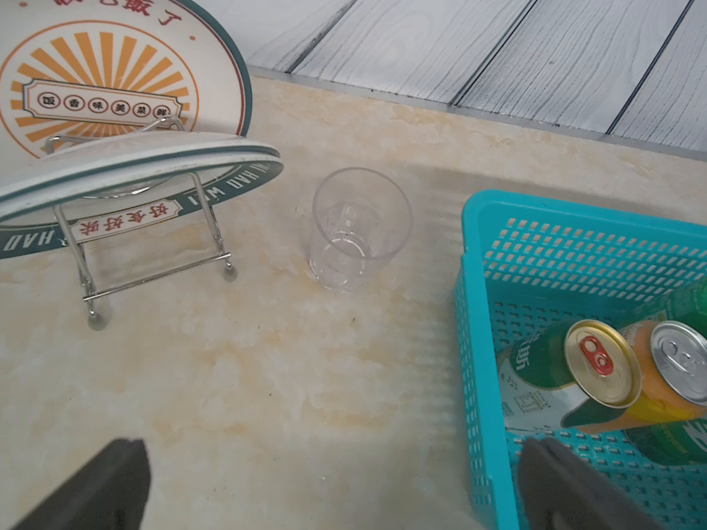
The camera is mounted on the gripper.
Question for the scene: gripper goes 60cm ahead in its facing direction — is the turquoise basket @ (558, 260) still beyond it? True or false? false
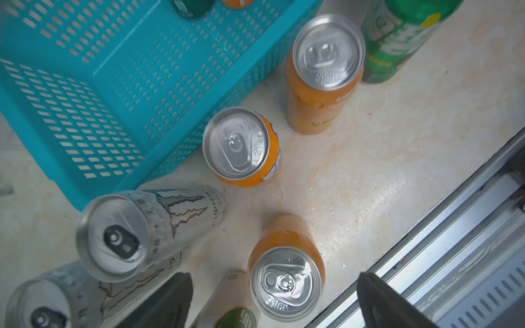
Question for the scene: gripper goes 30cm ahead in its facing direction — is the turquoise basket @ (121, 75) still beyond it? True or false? false
